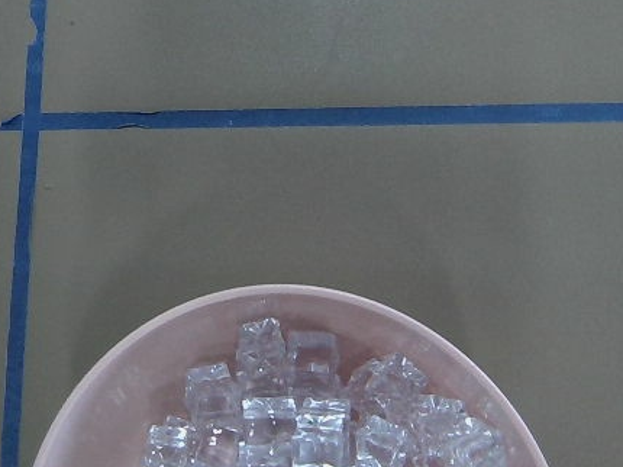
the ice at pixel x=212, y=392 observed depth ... 32 cm
